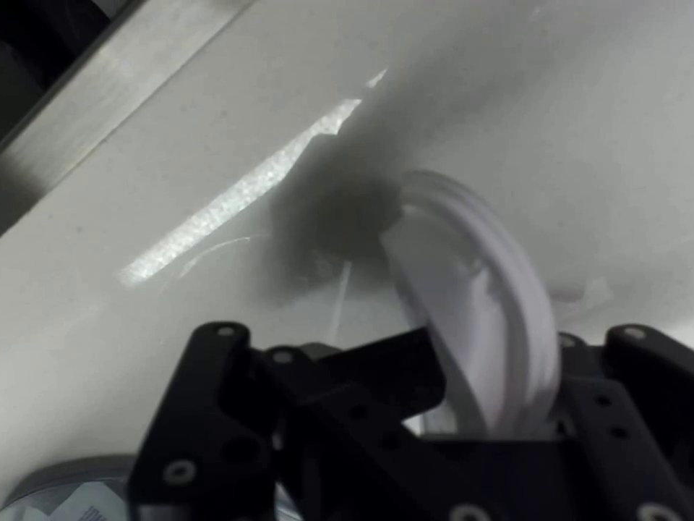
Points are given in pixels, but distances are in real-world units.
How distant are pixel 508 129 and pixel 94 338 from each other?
6.02 inches

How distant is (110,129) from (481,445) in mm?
123

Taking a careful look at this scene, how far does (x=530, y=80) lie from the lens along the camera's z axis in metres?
0.128

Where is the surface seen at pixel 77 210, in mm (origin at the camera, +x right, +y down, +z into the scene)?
(-82, -15, 160)

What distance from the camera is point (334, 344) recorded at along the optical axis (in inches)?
6.93

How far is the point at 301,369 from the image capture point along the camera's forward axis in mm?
114

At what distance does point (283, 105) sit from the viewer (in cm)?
13.8

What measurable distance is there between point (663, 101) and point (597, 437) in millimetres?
85

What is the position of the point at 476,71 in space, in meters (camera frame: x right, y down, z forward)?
(0.031, -0.045, 0.129)

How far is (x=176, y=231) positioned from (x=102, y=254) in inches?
1.11

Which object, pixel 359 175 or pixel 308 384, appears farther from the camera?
pixel 359 175

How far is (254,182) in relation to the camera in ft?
0.490

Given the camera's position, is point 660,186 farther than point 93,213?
No

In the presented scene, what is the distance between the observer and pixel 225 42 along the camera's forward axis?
13.1 centimetres

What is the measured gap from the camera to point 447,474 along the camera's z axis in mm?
76

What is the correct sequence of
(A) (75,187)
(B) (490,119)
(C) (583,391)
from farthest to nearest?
1. (A) (75,187)
2. (B) (490,119)
3. (C) (583,391)

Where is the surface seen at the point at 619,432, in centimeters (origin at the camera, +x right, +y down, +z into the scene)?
(4.5, 2.9, 8.9)

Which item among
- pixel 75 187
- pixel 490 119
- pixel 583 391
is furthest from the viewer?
pixel 75 187

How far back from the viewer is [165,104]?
5.54 inches

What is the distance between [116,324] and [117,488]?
69mm

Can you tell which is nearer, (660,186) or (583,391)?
(583,391)

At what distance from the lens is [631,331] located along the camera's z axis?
0.129 metres

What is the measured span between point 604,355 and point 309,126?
0.300ft
